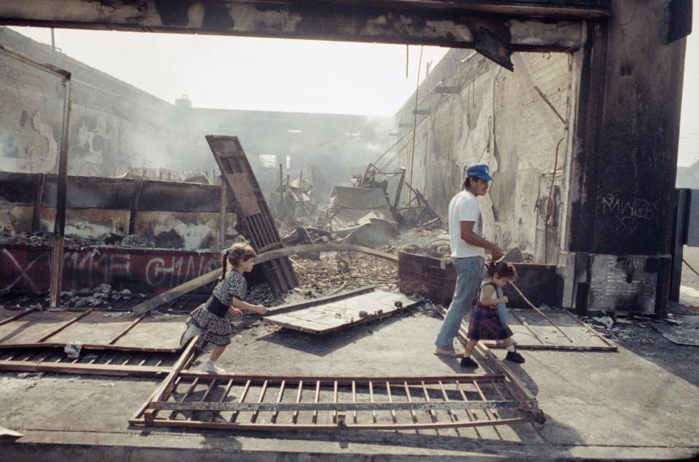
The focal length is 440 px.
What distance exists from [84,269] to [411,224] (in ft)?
34.1

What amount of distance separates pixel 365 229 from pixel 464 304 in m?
8.15

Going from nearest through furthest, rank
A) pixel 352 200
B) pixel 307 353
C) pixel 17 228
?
1. pixel 307 353
2. pixel 17 228
3. pixel 352 200

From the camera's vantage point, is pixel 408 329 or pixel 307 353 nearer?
pixel 307 353

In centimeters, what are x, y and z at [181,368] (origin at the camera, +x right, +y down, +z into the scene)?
(-148, 121, 388)

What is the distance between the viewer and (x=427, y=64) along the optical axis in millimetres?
19953

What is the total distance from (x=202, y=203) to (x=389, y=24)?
4.16 m

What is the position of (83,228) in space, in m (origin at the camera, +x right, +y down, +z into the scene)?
(-4.48, -0.04, 7.39)

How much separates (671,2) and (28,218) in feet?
33.4

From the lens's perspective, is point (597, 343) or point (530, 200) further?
point (530, 200)

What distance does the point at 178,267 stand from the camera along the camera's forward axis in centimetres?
666

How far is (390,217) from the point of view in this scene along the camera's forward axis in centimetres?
1409

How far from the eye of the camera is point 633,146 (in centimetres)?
602

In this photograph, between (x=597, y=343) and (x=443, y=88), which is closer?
(x=597, y=343)

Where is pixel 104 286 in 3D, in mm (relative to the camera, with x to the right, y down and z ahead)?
(-3672, 835, 6574)

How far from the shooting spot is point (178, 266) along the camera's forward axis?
6.66 meters

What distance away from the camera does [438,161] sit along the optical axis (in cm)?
1673

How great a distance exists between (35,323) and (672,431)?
6.29 meters

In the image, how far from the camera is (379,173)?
16.8 m

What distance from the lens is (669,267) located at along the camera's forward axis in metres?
6.20

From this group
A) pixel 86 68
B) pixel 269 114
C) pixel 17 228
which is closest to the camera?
pixel 17 228

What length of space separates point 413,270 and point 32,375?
4.82 meters

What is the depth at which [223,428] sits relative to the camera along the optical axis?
9.78 ft
